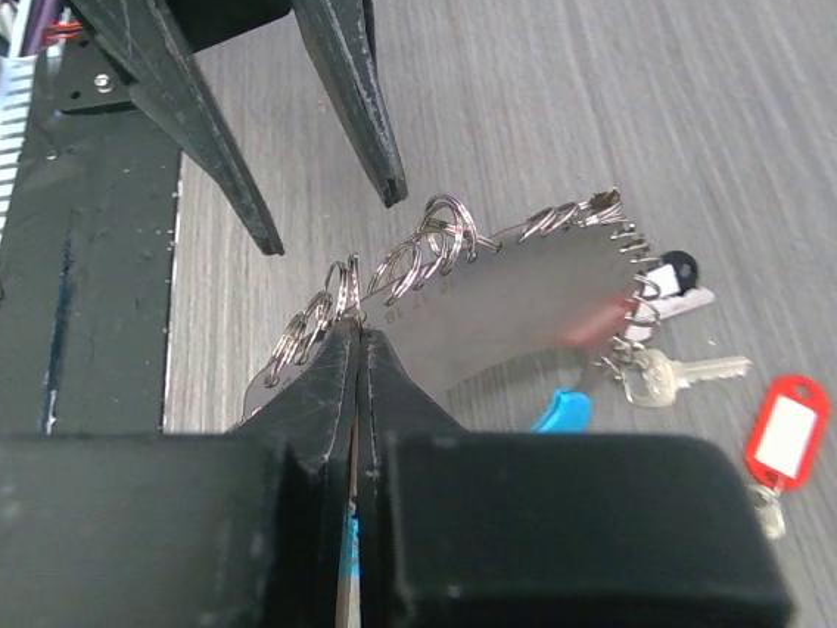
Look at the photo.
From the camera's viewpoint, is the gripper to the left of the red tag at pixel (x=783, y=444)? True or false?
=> True
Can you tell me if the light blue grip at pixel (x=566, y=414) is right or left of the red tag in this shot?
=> Left
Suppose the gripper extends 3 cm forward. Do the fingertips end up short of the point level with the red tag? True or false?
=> False
